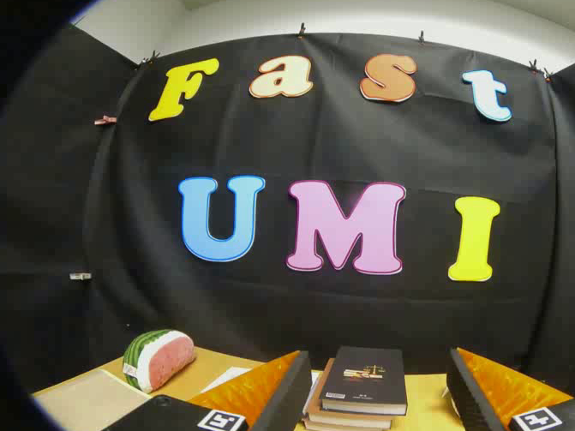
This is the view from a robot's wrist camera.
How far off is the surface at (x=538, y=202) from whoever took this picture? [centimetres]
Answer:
68.6 cm
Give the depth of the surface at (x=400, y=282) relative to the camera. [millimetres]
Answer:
773 mm
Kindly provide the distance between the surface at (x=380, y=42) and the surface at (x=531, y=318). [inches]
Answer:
53.8 in
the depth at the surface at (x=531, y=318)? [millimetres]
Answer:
642 mm
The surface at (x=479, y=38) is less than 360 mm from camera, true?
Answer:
no
